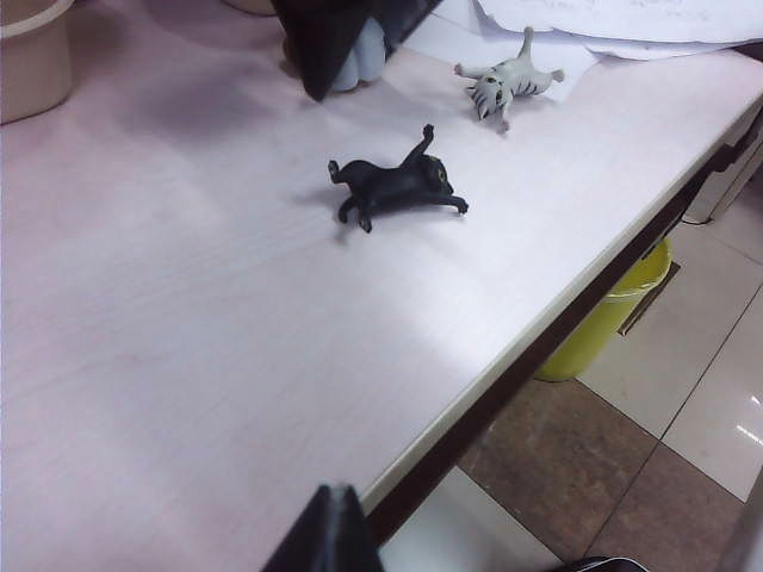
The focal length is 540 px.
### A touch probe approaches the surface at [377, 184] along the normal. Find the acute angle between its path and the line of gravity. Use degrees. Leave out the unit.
24

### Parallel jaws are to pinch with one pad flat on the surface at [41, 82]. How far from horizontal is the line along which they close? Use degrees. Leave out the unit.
17

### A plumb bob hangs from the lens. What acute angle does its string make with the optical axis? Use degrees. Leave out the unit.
39

